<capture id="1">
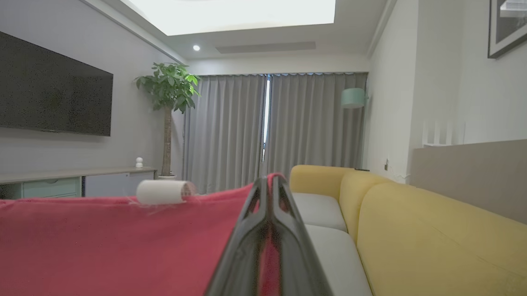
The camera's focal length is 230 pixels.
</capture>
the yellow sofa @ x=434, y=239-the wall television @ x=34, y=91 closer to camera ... yellow sofa
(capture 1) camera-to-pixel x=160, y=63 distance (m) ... 3.2
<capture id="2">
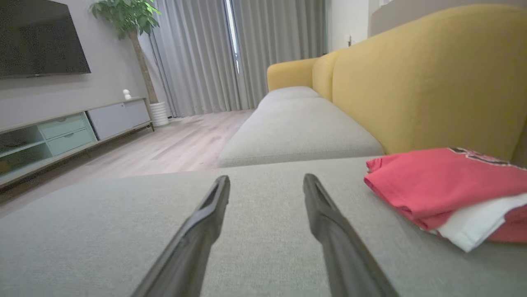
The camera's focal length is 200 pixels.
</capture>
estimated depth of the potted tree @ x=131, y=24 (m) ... 2.7
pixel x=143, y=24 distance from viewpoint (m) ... 2.7
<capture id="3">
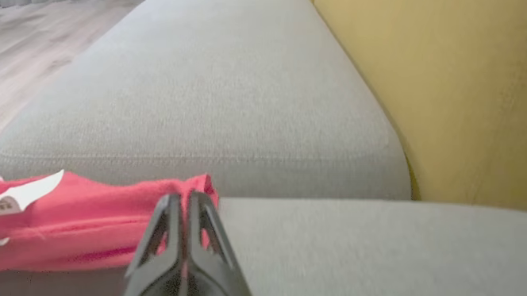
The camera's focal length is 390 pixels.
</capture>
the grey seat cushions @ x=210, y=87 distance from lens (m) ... 0.5
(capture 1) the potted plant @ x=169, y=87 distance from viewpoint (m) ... 3.1
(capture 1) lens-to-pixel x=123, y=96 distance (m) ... 2.9
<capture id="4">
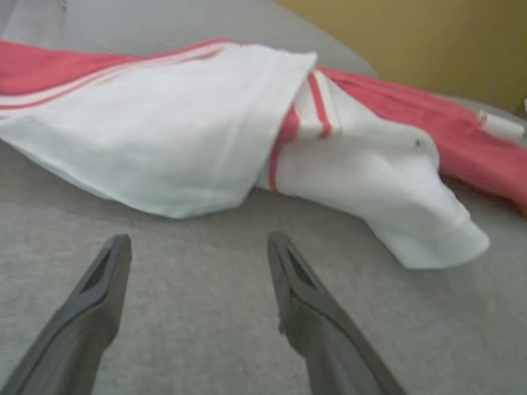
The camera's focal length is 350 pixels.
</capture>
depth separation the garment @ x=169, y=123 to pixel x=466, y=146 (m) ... 0.1
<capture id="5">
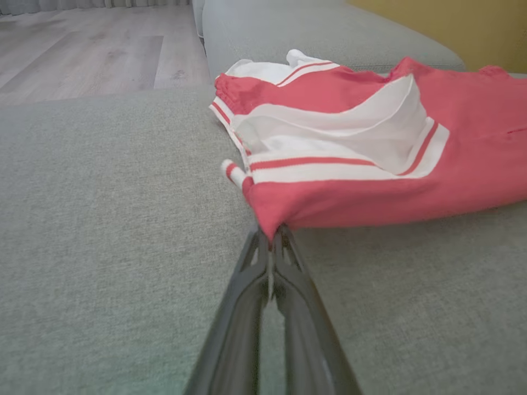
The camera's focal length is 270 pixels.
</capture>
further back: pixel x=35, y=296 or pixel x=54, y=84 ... pixel x=54, y=84
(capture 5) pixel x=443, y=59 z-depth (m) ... 0.6
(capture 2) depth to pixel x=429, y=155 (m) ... 0.3
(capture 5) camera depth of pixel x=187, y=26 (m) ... 2.2
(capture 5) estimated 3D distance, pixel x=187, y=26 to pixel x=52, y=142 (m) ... 2.4
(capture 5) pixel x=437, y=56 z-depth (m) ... 0.6
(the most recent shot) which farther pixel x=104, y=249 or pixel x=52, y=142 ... pixel x=52, y=142
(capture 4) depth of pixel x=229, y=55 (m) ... 0.2
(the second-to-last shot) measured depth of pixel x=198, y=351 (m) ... 0.1
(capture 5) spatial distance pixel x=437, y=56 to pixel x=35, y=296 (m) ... 0.8
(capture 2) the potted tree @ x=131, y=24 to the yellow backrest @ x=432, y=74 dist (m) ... 3.6
